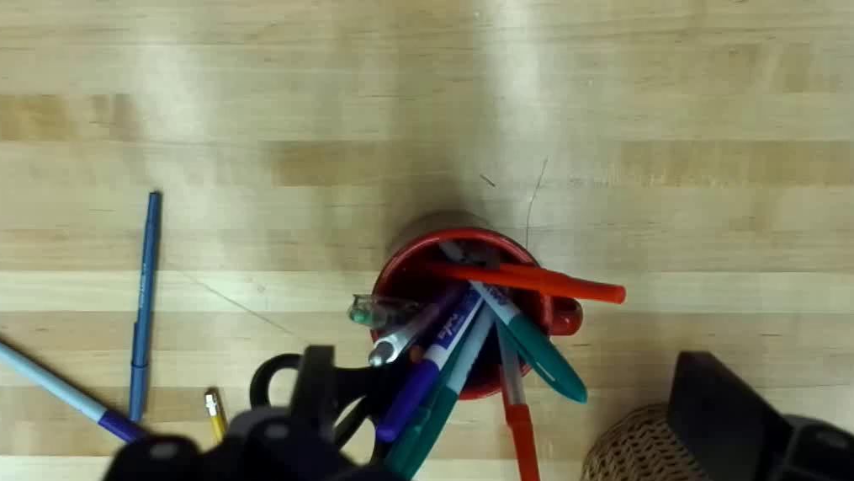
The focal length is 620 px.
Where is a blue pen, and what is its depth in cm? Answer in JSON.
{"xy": [143, 327], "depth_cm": 39.0}
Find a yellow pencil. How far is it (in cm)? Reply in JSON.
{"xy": [214, 407], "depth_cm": 40.6}
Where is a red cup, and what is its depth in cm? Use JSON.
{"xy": [554, 312], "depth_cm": 31.1}
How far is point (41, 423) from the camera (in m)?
0.42
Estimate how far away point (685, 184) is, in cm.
36.4
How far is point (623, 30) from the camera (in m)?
0.34
